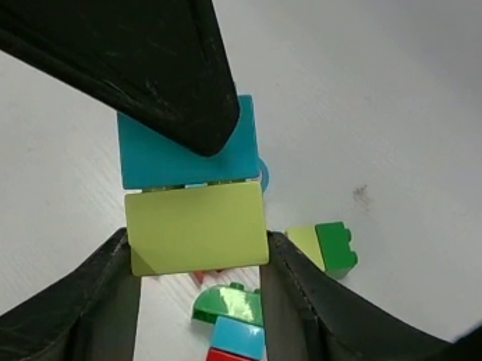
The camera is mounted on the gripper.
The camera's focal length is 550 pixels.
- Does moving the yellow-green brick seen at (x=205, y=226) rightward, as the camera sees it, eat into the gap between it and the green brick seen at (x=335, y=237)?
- Yes.
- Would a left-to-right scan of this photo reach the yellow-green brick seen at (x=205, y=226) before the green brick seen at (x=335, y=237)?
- Yes.
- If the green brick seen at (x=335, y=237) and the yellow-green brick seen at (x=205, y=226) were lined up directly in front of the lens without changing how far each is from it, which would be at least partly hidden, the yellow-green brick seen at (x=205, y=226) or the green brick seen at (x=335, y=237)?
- The green brick.
